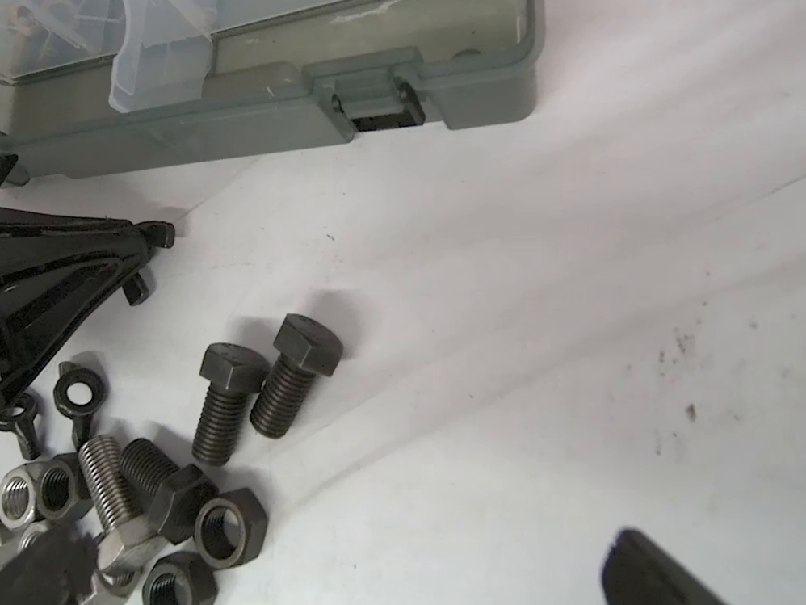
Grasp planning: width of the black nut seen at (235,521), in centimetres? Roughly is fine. About 3 centimetres.
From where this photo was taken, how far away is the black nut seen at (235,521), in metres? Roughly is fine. About 0.21 metres.
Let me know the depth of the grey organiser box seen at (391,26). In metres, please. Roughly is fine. About 0.22 metres.
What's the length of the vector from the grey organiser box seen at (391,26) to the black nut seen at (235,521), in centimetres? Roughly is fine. About 19 centimetres.
